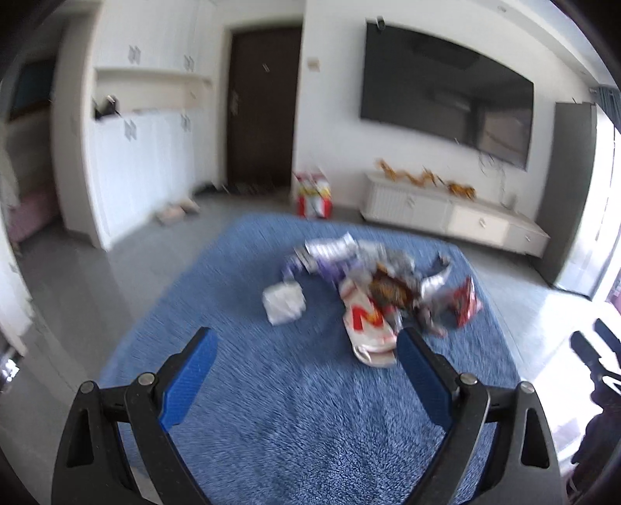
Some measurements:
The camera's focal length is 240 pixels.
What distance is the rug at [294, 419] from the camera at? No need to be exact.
Maybe 21 centimeters.
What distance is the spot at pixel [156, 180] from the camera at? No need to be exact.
Maybe 172 centimeters.
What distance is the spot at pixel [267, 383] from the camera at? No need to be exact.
Maybe 24 centimeters.
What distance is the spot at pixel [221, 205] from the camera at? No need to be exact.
Maybe 206 centimeters.
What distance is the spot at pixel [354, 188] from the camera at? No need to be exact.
Maybe 184 centimeters.
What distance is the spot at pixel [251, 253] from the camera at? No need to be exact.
Maybe 48 centimeters.
